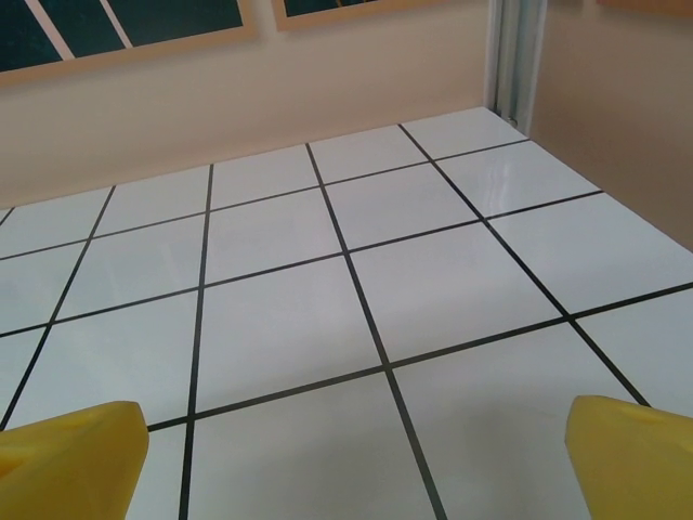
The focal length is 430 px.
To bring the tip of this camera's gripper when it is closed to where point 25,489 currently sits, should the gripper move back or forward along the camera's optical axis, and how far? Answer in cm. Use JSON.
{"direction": "back", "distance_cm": 3.1}

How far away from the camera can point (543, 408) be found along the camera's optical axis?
187mm

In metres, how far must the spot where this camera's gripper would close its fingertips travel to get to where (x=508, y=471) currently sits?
0.11

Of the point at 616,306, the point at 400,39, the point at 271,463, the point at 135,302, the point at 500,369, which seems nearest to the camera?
the point at 271,463

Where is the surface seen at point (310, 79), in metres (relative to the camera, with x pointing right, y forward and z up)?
(-0.037, 0.444, 0.192)

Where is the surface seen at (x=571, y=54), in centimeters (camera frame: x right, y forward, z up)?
(20.6, 38.7, 19.2)

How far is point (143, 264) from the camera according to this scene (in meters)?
0.32

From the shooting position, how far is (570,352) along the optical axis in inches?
8.18

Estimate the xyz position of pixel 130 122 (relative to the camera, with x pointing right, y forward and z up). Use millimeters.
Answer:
(-219, 431, 144)

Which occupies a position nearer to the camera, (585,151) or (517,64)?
(585,151)

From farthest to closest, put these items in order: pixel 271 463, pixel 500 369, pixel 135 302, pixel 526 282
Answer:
1. pixel 135 302
2. pixel 526 282
3. pixel 500 369
4. pixel 271 463

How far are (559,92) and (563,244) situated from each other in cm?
21.4

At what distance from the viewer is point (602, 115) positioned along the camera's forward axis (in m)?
0.35

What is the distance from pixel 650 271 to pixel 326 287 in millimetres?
188

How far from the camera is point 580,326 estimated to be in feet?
0.72

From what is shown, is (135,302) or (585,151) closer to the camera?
(135,302)

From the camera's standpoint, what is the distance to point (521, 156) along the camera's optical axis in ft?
1.20

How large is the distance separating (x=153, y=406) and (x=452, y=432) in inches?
5.81

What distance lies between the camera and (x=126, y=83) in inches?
16.21

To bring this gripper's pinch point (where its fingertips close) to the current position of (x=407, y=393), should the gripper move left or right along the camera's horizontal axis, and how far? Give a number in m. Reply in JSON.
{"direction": "right", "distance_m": 0.027}

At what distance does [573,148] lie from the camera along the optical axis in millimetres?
398

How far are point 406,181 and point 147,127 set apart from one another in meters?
0.28

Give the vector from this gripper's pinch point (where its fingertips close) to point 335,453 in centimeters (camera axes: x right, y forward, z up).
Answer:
(-0.7, 9.2, -4.7)

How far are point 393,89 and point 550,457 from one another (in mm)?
399

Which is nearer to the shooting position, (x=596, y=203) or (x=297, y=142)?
(x=596, y=203)

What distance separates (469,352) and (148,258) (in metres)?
0.24

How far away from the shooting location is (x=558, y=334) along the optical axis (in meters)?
0.22
